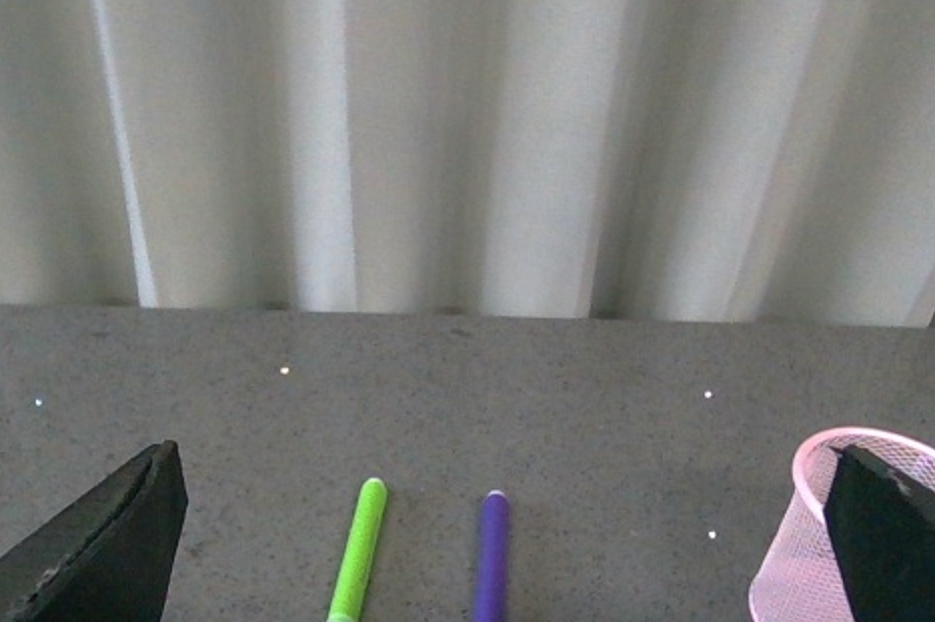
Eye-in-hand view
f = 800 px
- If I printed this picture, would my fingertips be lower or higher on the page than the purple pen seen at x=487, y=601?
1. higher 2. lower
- 1.
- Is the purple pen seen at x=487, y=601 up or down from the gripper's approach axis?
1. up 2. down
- 2.
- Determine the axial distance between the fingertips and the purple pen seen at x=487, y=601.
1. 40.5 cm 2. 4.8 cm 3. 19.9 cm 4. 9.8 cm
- 3.
